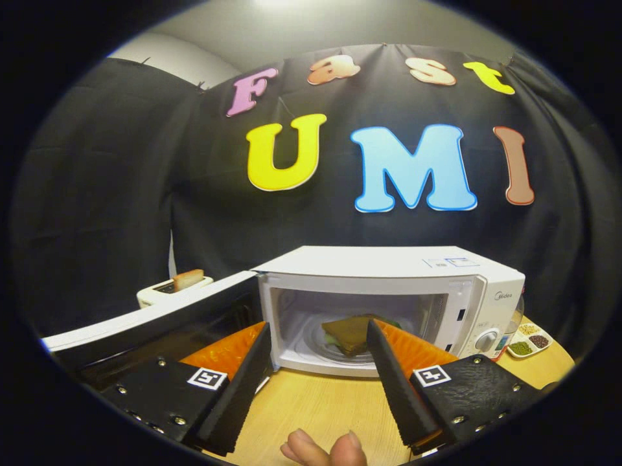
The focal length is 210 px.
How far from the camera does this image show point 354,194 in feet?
1.901

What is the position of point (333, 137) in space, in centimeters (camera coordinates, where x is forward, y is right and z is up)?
(59.9, 6.6, 34.3)

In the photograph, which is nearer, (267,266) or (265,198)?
(267,266)

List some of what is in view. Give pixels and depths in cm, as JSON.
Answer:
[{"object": "open microwave", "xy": [418, 285], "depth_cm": 22.5}]

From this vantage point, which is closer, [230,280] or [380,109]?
[230,280]

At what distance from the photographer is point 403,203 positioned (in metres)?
0.529

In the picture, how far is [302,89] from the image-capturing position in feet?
2.156

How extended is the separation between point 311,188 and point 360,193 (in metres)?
0.150

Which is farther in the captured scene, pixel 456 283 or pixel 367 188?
pixel 367 188

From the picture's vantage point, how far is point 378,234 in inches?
21.97

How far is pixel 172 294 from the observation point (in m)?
0.377

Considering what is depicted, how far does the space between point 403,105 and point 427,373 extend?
29.40 inches

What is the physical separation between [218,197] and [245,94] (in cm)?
59.1

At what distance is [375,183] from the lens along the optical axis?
0.554m

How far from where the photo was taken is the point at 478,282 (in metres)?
0.192

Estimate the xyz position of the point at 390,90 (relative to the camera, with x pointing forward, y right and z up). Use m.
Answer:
(0.529, 0.261, 0.564)

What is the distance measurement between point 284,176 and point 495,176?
0.663 m

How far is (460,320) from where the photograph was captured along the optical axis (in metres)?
0.209
